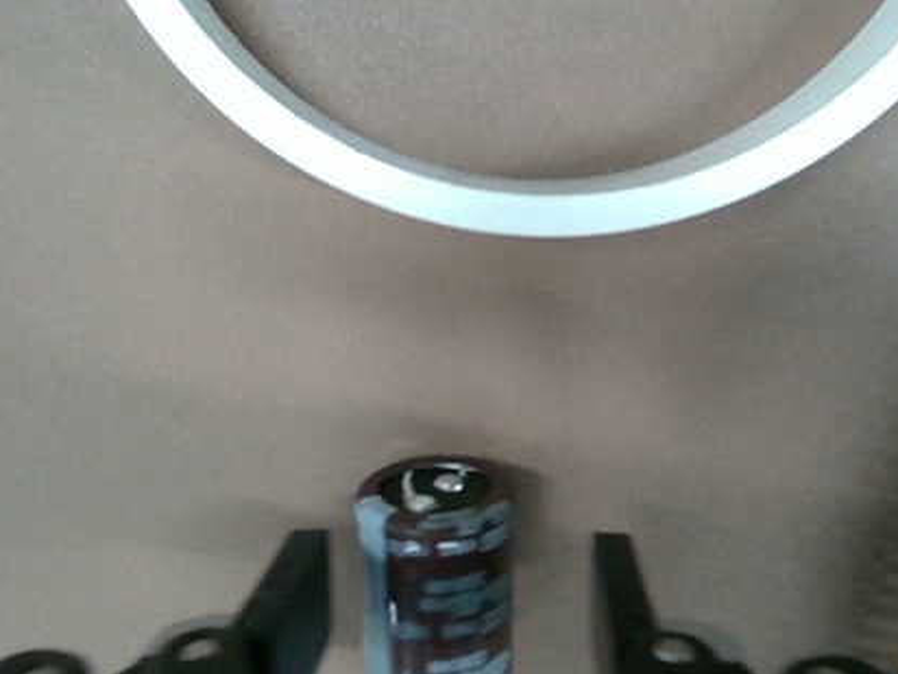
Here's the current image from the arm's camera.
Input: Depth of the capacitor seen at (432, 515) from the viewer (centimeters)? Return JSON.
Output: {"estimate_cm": 15}
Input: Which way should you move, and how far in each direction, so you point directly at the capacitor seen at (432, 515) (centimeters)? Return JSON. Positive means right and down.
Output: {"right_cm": 0, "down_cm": -2}
